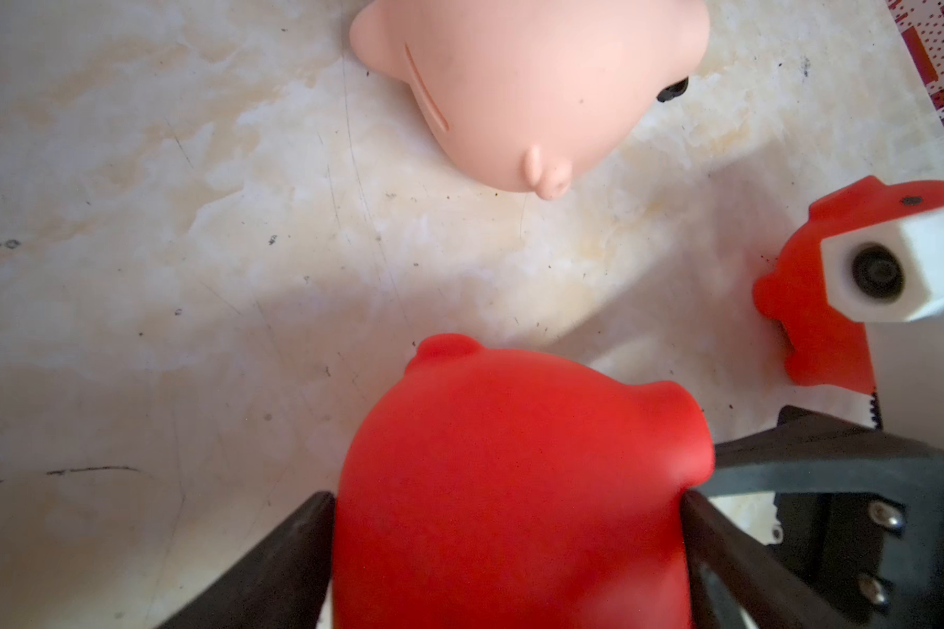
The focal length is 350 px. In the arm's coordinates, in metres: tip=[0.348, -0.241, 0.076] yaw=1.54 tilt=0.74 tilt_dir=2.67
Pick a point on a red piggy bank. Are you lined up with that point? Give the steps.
Red piggy bank: pixel (521, 468)
Where the gripper would land if lowered straight down: (503, 511)
Error right in the picture ≈ -0.004 m
Error up in the picture ≈ 0.015 m
Picture right, in the arm's axes = (cos(yaw), sin(yaw)) = (cos(1.54), sin(1.54)) = (0.031, 1.000)
Picture up, in the arm's axes = (-sin(yaw), cos(yaw)) = (-1.000, 0.031)
Move = error right × picture right + error up × picture up = -0.004 × (0.031, 1.000) + 0.015 × (-1.000, 0.031) = (-0.015, -0.004) m
New position = tip + move = (0.348, -0.241) + (-0.015, -0.004) = (0.333, -0.245) m
Length of the move = √((-0.015)² + (-0.004)²) = 0.016 m
Lined up (within 0.02 m)? 0.016 < 0.02, so yes
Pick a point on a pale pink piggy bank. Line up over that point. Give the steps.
Pale pink piggy bank: pixel (535, 79)
Where the gripper would land if lowered straight down: (503, 511)
Error right in the picture ≈ 0.007 m
Error up in the picture ≈ 0.117 m
Picture right, in the arm's axes = (cos(yaw), sin(yaw)) = (cos(1.54), sin(1.54)) = (0.031, 1.000)
Picture up, in the arm's axes = (-sin(yaw), cos(yaw)) = (-1.000, 0.031)
Move = error right × picture right + error up × picture up = 0.007 × (0.031, 1.000) + 0.117 × (-1.000, 0.031) = (-0.117, 0.011) m
New position = tip + move = (0.348, -0.241) + (-0.117, 0.011) = (0.231, -0.230) m
Length of the move = √((-0.117)² + 0.011²) = 0.118 m
Lined up already (within 0.02 m)? 0.118 ≥ 0.02, so no
